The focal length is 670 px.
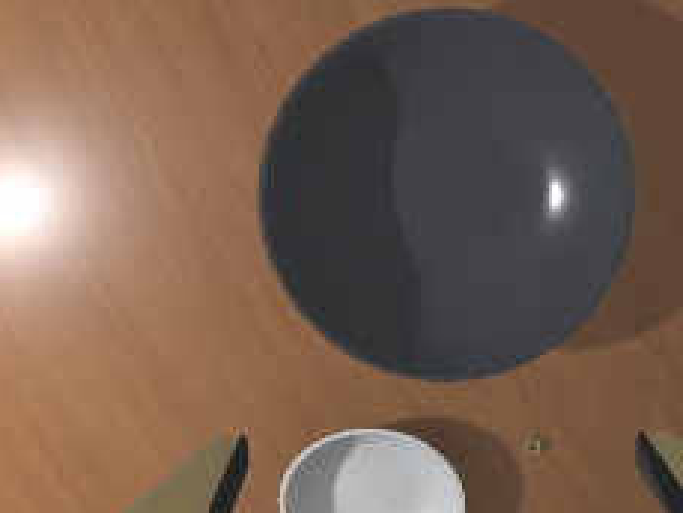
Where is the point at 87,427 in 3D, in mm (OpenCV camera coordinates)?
(-169, 114, 413)

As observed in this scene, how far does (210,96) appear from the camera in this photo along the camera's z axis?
35.9 centimetres

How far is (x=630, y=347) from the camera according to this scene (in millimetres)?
368

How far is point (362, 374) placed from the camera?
385 millimetres

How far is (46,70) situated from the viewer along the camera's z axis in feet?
1.193

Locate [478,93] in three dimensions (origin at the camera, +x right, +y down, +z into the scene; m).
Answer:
(0.071, -0.085, 0.336)

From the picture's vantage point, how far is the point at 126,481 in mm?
419

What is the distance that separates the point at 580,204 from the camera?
13.02 inches

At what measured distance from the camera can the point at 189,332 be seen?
390 mm

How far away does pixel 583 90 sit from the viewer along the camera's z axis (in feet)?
0.982

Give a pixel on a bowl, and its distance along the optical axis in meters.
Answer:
(445, 195), 0.354 meters
